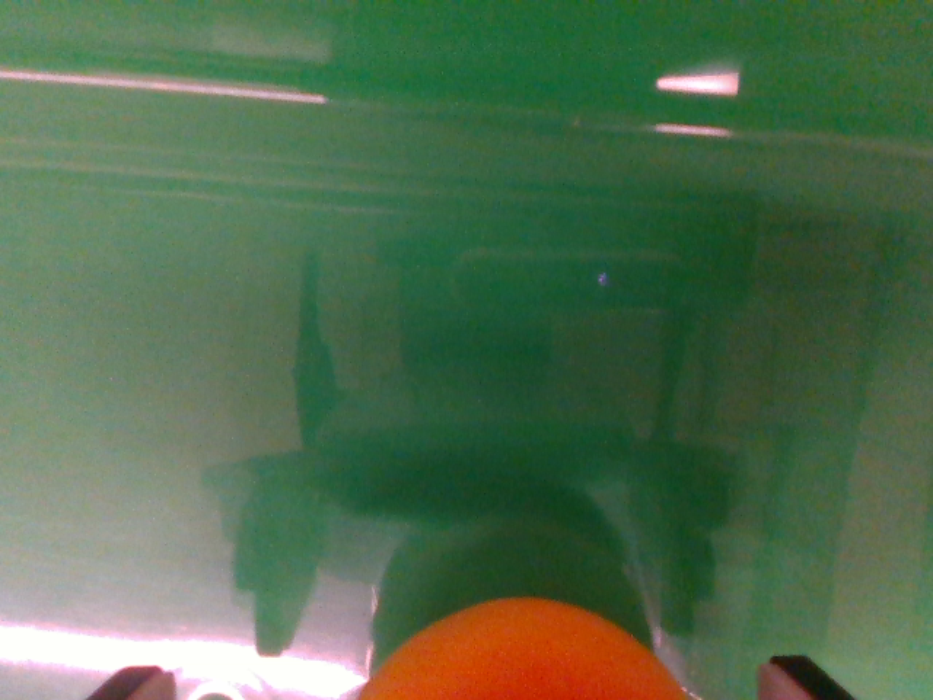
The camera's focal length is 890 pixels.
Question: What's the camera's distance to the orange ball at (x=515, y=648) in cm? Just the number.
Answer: 13.5

